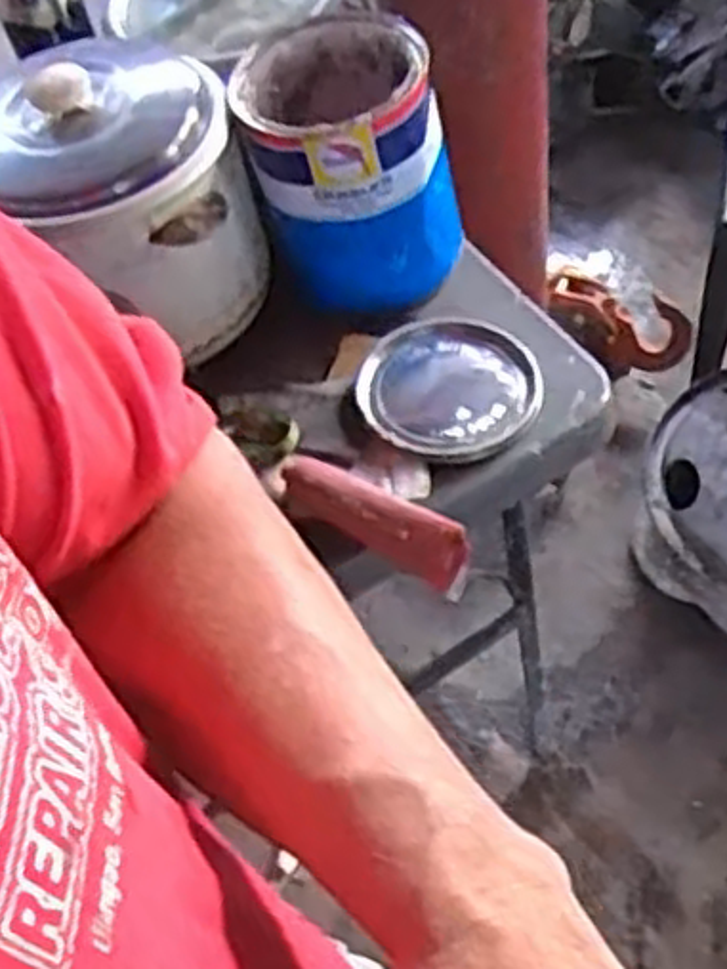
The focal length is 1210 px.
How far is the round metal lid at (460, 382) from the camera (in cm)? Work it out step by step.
Edge pixels: (352, 388), (544, 388)
True size ~ 15.8 cm
Apparent size = 544 - 352 = 192 px
Depth = focal length * true size / apparent size = 1210 * 15.8 / 192 = 99.6 cm
